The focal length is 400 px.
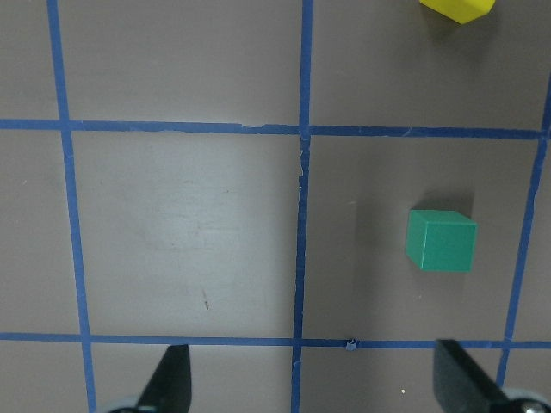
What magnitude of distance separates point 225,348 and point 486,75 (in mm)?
397

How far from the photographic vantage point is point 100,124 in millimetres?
397

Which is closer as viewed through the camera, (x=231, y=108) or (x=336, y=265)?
(x=231, y=108)

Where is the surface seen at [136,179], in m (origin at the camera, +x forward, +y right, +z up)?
(0.410, -0.145, 0.030)

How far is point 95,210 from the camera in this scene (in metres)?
0.417

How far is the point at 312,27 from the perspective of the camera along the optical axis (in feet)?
1.234

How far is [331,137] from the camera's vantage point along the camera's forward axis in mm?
401

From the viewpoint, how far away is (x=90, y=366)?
460 mm

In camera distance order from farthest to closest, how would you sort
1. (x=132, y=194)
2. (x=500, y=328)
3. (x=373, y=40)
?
(x=500, y=328)
(x=132, y=194)
(x=373, y=40)

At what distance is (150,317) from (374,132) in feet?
1.032

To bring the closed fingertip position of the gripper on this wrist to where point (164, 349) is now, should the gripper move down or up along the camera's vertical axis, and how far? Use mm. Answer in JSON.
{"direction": "down", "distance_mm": 104}

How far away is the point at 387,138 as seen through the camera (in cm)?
40.1

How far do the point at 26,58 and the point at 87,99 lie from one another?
2.64 inches

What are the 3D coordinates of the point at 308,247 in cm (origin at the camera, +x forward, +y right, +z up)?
(42.8, 3.3, -4.2)

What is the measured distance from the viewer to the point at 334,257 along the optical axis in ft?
1.413

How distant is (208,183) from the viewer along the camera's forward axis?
16.19 inches

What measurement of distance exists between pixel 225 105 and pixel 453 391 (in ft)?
1.075

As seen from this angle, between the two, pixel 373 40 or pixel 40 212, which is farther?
pixel 40 212

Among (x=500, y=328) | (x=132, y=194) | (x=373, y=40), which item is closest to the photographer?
(x=373, y=40)

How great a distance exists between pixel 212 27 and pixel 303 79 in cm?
9.9

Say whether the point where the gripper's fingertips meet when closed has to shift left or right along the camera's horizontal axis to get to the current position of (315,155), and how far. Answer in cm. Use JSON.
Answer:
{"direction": "right", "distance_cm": 2.6}

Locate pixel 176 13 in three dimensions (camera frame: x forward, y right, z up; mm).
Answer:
(373, -94, 182)

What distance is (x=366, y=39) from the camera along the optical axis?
0.379 m

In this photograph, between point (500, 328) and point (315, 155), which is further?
point (500, 328)

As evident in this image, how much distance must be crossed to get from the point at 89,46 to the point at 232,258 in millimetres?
251

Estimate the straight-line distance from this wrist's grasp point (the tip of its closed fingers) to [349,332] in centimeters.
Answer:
31.1

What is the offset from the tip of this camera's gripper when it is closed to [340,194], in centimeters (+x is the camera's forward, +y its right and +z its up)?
(25.4, 5.3, 7.1)
